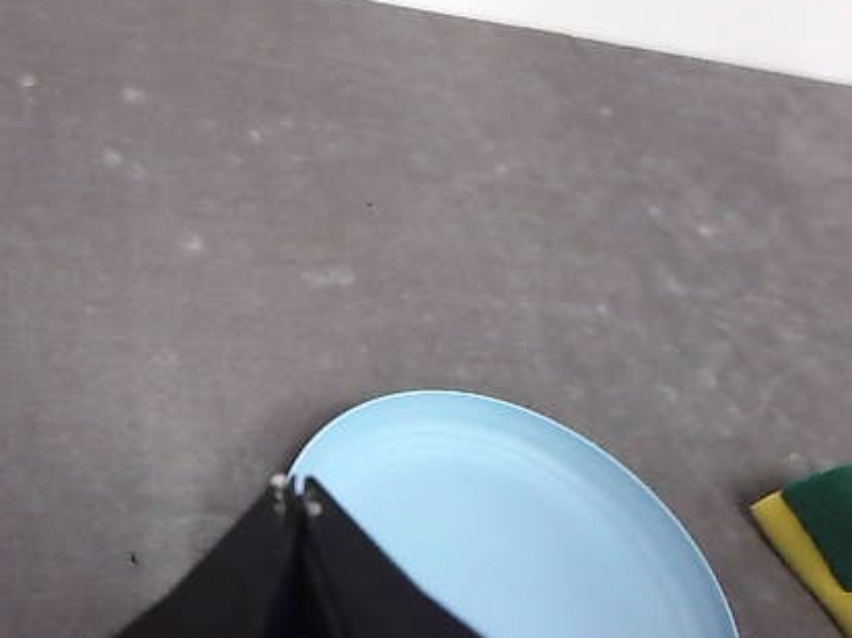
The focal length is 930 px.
Operator: how far left or right do the fingers have to go to be in line with the sponge
Report lengths in cm.
Robot: 25.0 cm right
Operator: To point my fingers straight at the sponge, up or down in my image?
Robot: down
Operator: Robot self-check: advance 13 cm in gripper direction; still short of the sponge?
Robot: yep
